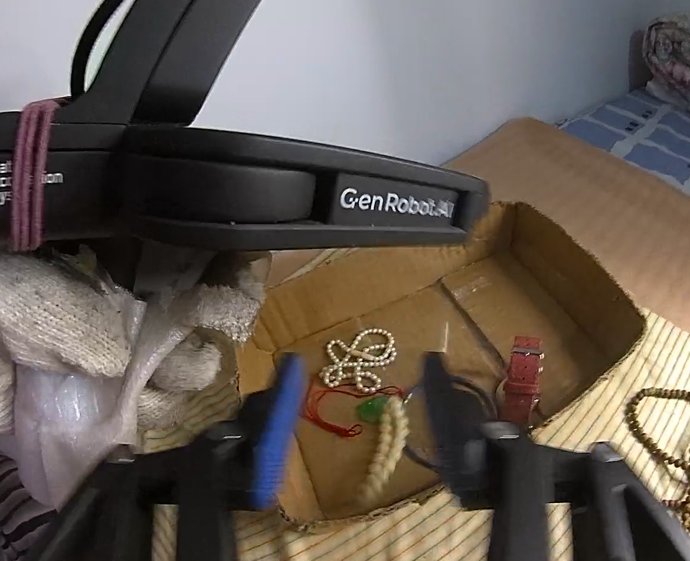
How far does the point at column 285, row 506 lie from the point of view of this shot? approximately 16.3 cm
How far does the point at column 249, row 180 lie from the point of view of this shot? approximately 5.4 cm
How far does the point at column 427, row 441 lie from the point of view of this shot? approximately 22.1 cm
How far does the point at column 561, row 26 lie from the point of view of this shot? approximately 45.2 cm
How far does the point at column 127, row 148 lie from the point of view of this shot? approximately 5.1 cm
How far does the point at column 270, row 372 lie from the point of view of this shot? approximately 27.8 cm
